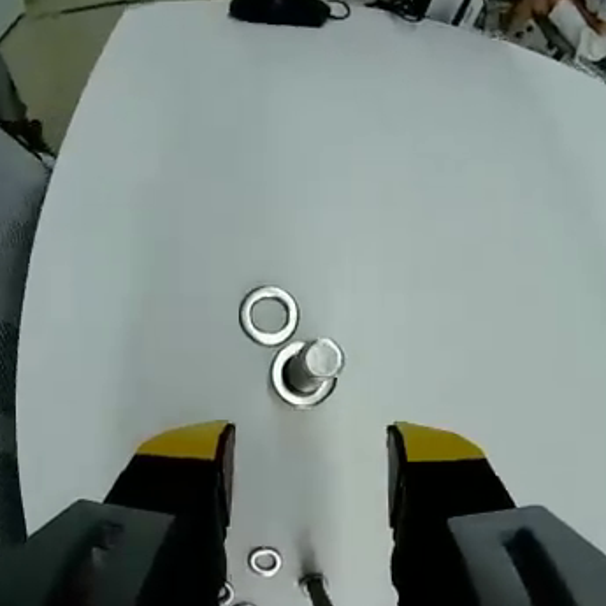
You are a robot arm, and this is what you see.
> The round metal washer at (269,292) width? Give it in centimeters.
3.5 cm.
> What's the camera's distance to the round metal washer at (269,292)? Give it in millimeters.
229 mm.
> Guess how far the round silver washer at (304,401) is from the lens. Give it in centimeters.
19.6 cm.
